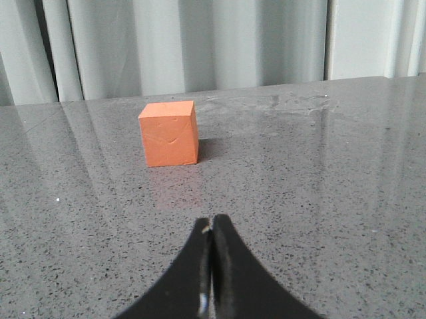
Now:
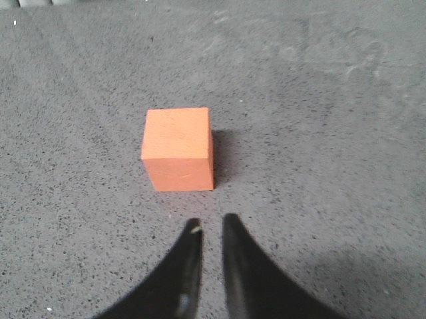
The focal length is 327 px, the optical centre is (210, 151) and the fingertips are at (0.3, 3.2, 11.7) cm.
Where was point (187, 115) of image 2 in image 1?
[177, 103]
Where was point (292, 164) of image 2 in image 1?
[264, 149]
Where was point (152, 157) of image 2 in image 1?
[146, 116]
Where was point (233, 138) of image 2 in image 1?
[217, 141]
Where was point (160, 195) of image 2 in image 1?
[150, 169]
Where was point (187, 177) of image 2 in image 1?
[174, 144]
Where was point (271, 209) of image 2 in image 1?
[245, 169]
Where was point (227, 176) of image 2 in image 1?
[209, 157]
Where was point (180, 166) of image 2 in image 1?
[168, 127]
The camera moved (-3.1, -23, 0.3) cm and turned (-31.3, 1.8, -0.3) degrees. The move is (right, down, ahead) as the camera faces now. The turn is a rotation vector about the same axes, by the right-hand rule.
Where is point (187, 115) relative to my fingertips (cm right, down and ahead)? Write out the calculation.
Same point in image 1: (177, 103)
Lens distortion: small
With the camera's turn undone = (177, 103) rotated by (31.3, -1.8, 0.3) degrees = (156, -121)
Parallax in y = -121 − 115 = -236 px
Pixels from centre = -121 − 151 = -272 px
Depth = (focal length × move down − pixels from centre × move ahead) ÷ parallax = (327 × (-23) − (-272) × 0.3) ÷ (-236) = (-7521 − (-81.6)) ÷ (-236) = -7439.4 ÷ (-236) = 31.5 cm
Right of the camera = (x − centre x) × depth ÷ focal length = (187 − 210) × 31.5 ÷ 327 = -2.2 cm
Down from the camera = (y − centre y) × depth ÷ focal length = (115 − 151) × 31.5 ÷ 327 = -3.5 cm
Offset = (right, down, depth) − fingertips = (-2.2, -3.5, 31.5) − (0.3, 3.2, 11.7) = (-2.5, -6.7, 19.8) cm
Would the fingertips close on that exact spot? no
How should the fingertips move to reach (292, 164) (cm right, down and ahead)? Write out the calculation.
Same point in image 1: (264, 149)
Lens distortion: small
With the camera's turn undone = (264, 149) rotated by (31.3, -1.8, 0.3) degrees = (262, -50)
Parallax in y = -50 − 164 = -214 px
Pixels from centre = -50 − 151 = -201 px
Depth = (focal length × move down − pixels from centre × move ahead) ÷ parallax = (327 × (-23) − (-201) × 0.3) ÷ (-214) = (-7521 − (-60.3)) ÷ (-214) = -7460.7 ÷ (-214) = 34.9 cm
Right of the camera = (x − centre x) × depth ÷ focal length = (292 − 210) × 34.9 ÷ 327 = 8.8 cm
Down from the camera = (y − centre y) × depth ÷ focal length = (164 − 151) × 34.9 ÷ 327 = 1.4 cm
Offset = (right, down, depth) − fingertips = (8.8, 1.4, 34.9) − (0.3, 3.2, 11.7) = (8.5, -1.8, 23.2) cm
Would the fingertips close on that exact spot? no
